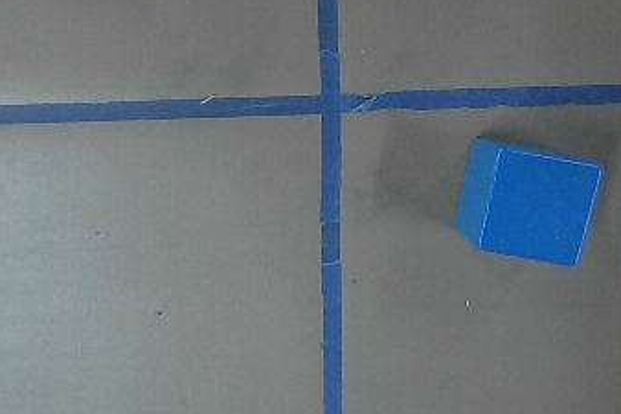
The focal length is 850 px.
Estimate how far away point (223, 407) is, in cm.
47.0
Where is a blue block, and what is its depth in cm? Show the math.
Pixel: (530, 199)
Endpoints: (464, 190), (590, 216)
Span in the image = √((590 − 464)² + (216 − 190)²) = 129 px
Actual span ≈ 6.0 cm
Distance = focal length × actual span ÷ span in the image = 850 × 6.0 ÷ 129 = 39.5 cm
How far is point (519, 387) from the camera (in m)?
0.462
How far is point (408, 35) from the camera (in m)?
0.432
